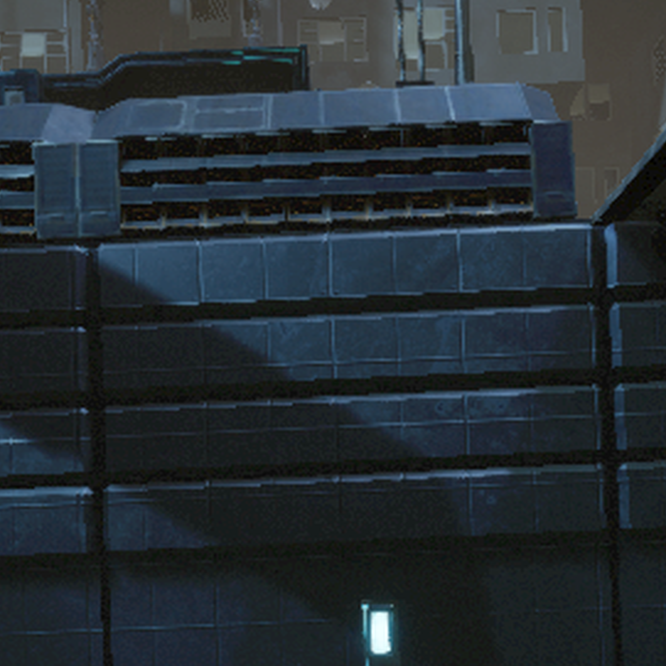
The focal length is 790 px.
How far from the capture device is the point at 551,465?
896 cm

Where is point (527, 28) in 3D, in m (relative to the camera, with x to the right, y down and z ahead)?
(5.90, -8.88, 25.87)

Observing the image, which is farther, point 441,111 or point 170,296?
point 441,111

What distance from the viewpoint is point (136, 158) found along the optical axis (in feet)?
33.9

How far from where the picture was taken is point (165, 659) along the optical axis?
28.6 feet

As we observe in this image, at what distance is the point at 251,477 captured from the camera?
916 cm

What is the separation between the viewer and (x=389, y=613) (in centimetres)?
867

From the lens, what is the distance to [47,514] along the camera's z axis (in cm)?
891

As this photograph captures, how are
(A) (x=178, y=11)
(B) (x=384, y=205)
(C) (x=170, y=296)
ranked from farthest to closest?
(A) (x=178, y=11) → (B) (x=384, y=205) → (C) (x=170, y=296)

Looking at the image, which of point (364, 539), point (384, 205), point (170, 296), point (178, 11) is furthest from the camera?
point (178, 11)

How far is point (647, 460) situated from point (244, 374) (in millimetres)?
4841

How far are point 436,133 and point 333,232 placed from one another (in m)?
1.76

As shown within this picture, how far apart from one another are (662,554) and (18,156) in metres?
9.10

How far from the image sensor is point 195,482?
29.6 ft

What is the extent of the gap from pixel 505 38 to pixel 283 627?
21667 millimetres

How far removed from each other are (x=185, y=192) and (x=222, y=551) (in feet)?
14.3

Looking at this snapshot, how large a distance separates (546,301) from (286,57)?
6.32 meters

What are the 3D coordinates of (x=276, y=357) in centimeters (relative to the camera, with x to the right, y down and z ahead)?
(-65, 34, 924)

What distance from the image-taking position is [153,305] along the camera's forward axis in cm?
940

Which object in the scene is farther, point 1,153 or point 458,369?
point 1,153

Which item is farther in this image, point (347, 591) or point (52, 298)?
point (52, 298)

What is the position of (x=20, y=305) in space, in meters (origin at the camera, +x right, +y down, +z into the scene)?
(-3.62, -0.24, 9.44)

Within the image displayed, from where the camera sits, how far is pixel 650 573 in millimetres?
8796
